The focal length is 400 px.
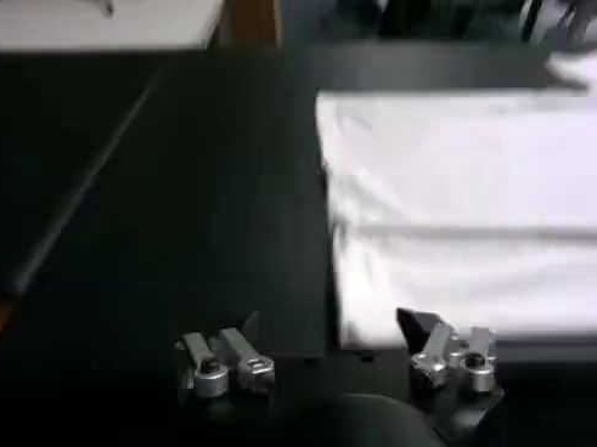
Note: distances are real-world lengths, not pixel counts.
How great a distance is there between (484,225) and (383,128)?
180 millimetres

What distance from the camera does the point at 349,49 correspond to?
0.660 metres

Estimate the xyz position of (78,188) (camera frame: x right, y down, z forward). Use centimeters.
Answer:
(-22.7, -3.6, 41.9)

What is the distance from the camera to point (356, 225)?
13.91 inches

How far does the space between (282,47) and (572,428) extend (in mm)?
642

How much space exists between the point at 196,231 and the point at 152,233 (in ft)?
0.130

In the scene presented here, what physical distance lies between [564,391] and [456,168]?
0.752ft

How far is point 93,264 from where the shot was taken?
1.129 ft

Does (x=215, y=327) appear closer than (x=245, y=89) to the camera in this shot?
Yes

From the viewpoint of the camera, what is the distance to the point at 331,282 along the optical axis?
1.041 feet

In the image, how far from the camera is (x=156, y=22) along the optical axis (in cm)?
84.1

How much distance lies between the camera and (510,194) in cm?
37.0

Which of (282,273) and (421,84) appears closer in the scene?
(282,273)

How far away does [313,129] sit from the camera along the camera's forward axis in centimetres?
48.5

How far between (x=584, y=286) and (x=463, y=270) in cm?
8.8

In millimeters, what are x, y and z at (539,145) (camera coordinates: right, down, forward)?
(262, -85, 427)

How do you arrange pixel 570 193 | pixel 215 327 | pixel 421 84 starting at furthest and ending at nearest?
pixel 421 84 > pixel 570 193 > pixel 215 327

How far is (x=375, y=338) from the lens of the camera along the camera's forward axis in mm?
271

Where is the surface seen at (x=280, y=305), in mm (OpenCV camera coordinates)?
(-14, 62, 303)

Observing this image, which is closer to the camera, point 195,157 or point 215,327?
point 215,327

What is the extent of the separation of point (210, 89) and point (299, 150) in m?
0.207

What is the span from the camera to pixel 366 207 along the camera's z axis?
1.211 feet

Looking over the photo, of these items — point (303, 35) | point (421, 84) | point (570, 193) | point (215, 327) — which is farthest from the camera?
point (303, 35)
